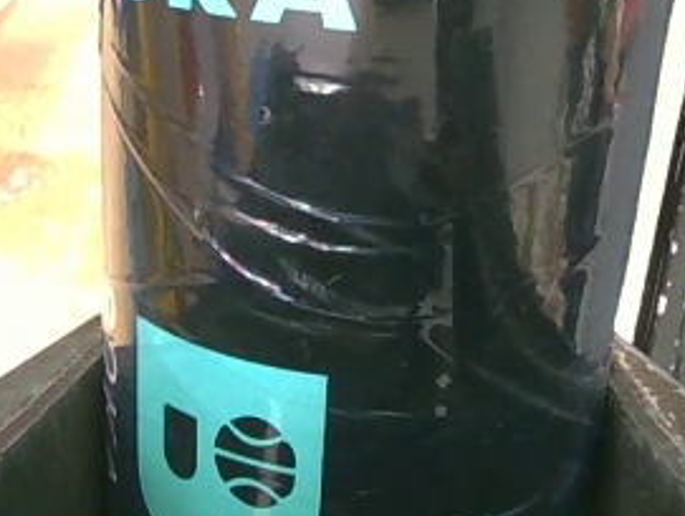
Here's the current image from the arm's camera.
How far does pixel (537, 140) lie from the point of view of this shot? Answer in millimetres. approximately 86 mm
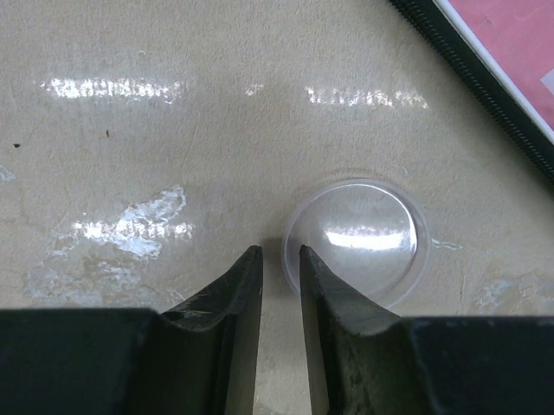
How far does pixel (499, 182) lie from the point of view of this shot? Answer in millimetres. approximately 151 mm
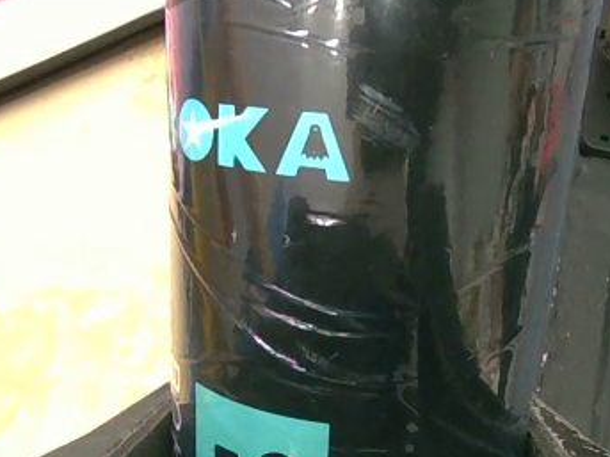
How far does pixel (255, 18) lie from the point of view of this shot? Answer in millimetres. approximately 83 mm
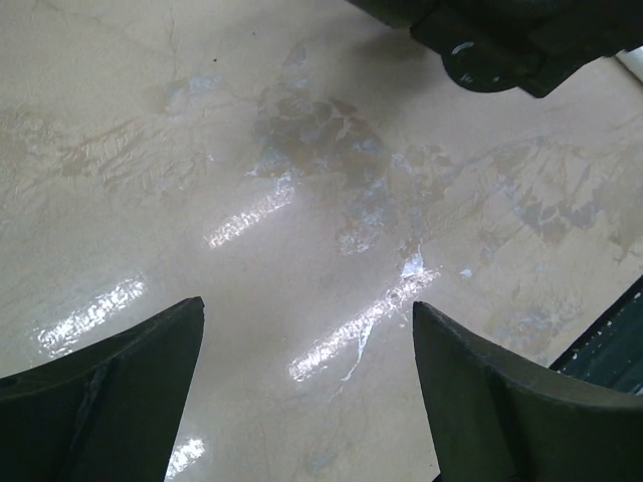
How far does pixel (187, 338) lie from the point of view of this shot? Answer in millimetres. approximately 129 mm
